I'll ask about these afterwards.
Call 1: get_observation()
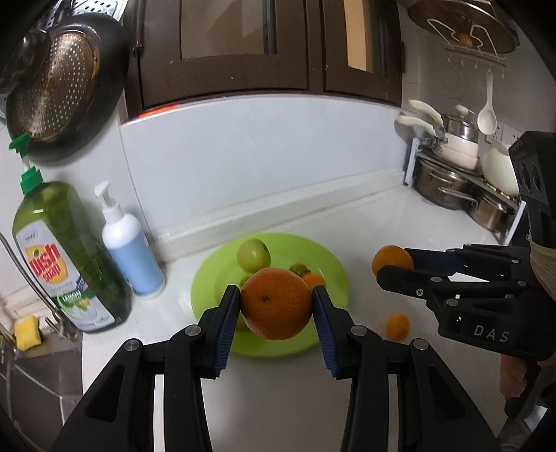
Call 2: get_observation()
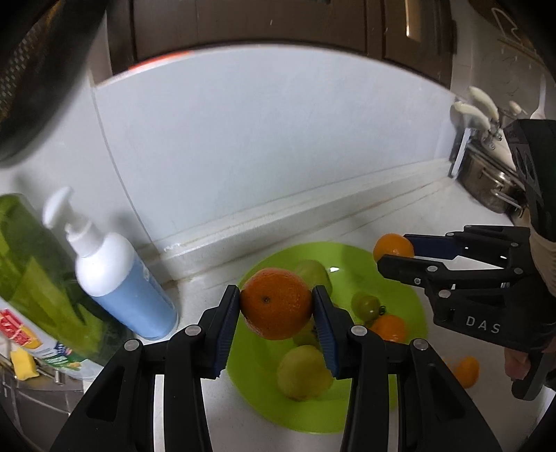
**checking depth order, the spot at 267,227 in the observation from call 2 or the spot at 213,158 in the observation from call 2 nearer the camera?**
The spot at 213,158 in the observation from call 2

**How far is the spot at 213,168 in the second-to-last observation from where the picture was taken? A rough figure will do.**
Approx. 13 in

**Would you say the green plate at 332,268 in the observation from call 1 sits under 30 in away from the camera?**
Yes

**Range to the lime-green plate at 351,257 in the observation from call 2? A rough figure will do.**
Approx. 10 in

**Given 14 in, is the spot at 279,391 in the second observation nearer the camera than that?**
Yes

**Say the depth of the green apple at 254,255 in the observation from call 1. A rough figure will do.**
Approx. 12 in

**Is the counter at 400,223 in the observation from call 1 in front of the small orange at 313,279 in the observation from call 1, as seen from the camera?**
No

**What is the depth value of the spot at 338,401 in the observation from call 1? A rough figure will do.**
Approx. 7 in

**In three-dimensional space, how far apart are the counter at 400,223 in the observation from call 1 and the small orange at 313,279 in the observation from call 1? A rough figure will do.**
Approx. 12 in

